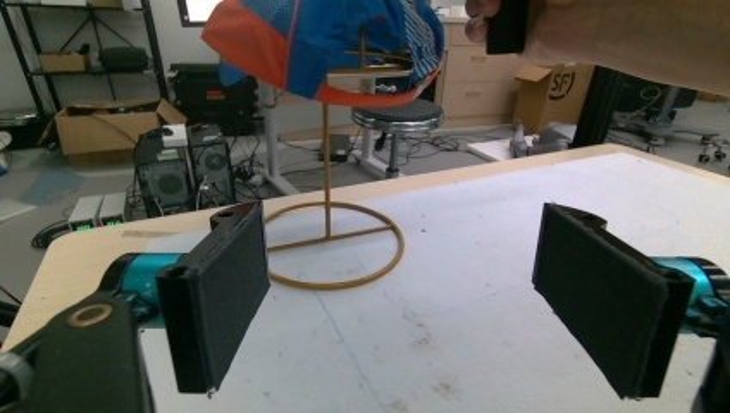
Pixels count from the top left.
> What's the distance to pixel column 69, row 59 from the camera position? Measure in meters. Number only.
2.36
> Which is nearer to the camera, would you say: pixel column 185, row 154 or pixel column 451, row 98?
pixel column 185, row 154
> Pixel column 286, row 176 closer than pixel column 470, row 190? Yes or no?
no
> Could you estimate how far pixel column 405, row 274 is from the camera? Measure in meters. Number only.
0.35
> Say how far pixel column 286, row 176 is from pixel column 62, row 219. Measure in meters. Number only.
1.06
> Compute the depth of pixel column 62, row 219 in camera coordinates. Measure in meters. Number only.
1.67
